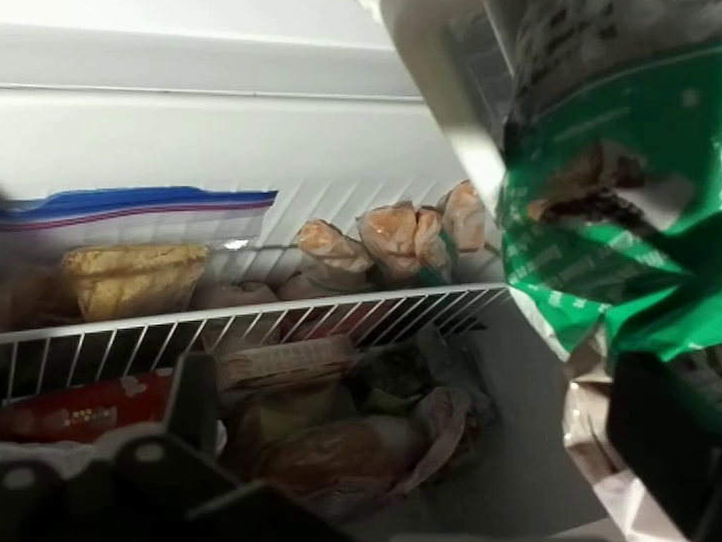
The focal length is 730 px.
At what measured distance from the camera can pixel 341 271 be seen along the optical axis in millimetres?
831

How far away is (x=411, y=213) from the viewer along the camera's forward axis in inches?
32.14

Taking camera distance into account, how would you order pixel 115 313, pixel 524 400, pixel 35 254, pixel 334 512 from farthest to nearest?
pixel 524 400 → pixel 334 512 → pixel 115 313 → pixel 35 254

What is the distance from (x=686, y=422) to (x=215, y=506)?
0.089 metres

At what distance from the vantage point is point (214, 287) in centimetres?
81.4

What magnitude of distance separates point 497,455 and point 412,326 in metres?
0.208

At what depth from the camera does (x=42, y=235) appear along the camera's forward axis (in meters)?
0.601

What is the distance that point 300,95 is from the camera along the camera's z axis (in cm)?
61.1

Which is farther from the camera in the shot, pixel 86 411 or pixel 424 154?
pixel 424 154

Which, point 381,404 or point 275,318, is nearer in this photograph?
point 275,318

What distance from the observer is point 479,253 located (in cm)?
90.4

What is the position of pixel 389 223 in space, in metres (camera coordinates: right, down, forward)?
(0.030, -0.051, 0.810)

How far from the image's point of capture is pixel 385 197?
78.2 cm

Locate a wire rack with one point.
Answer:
(237, 313)

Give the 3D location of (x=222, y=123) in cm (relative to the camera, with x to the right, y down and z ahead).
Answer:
(-11.2, -11.8, 58.6)

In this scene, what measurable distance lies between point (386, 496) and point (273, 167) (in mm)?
389

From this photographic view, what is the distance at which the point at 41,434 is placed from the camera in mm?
632

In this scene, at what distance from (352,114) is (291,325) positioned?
221 mm
